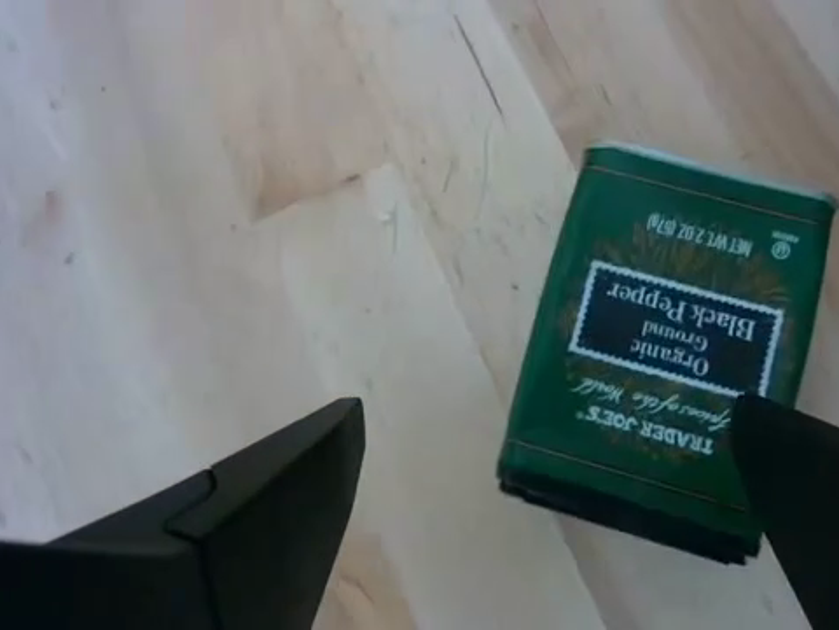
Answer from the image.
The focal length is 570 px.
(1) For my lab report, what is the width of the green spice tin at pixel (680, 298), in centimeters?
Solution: 5.8 cm
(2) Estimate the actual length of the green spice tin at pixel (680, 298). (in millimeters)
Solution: 81 mm
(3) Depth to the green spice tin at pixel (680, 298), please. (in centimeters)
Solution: 12.4 cm
